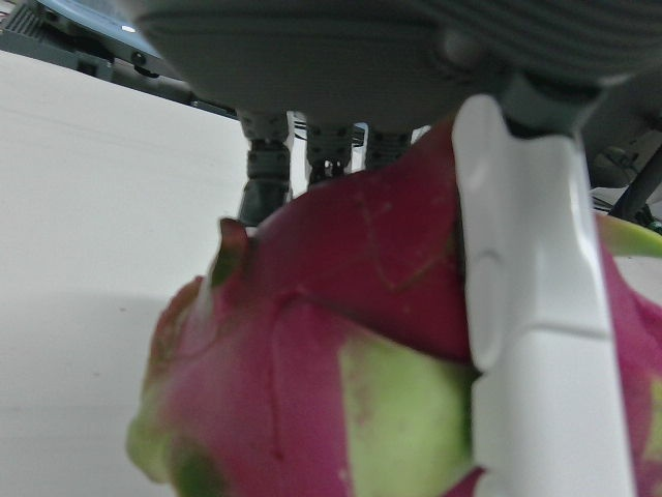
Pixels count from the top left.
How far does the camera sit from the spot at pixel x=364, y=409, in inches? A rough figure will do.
3 in or so.

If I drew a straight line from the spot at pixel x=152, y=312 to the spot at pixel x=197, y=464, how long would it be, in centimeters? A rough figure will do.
Close to 20 cm.

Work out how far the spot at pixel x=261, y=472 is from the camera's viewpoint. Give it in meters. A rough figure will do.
About 0.07 m from the camera.

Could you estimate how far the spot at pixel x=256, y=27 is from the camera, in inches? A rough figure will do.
The depth is 3 in.

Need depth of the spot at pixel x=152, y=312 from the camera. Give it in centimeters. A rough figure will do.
I'd say 26 cm.

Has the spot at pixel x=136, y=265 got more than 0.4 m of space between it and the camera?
Nope

